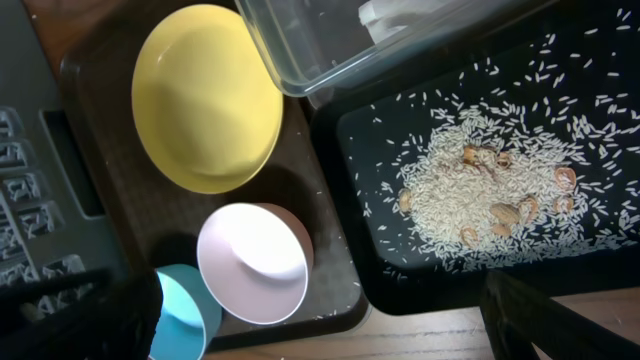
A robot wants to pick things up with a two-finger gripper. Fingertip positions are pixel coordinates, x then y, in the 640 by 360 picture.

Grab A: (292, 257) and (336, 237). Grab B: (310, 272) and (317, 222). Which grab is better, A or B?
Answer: A

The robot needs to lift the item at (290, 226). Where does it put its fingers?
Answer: [[284, 239], [322, 210]]

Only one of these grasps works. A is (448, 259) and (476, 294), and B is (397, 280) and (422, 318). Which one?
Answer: B

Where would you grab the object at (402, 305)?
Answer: [[388, 268], [426, 329]]

